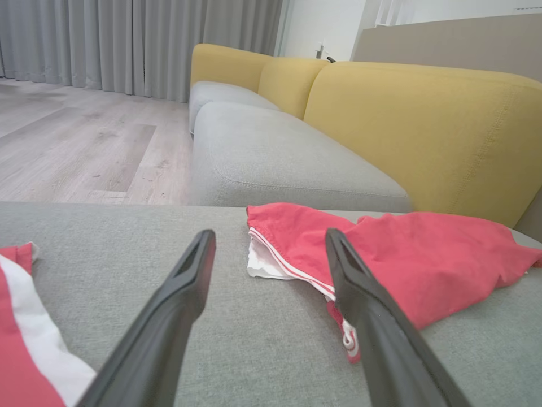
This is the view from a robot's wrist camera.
nearest to cam (the spot at pixel [149, 64]|the yellow backrest seen at [432, 130]) - The yellow backrest seen at [432, 130].
the spot at pixel [50, 346] observed depth - 0.5 feet.
the spot at pixel [50, 346]–the yellow backrest seen at [432, 130] distance - 2.9 feet.
depth to the spot at pixel [140, 154] - 4.9 feet.
distance from camera to the spot at pixel [539, 276] - 1.3 feet.
the spot at pixel [329, 31]/the spot at pixel [132, 19] farther from lens - The spot at pixel [132, 19].
depth at the spot at pixel [140, 156] - 4.9 feet.
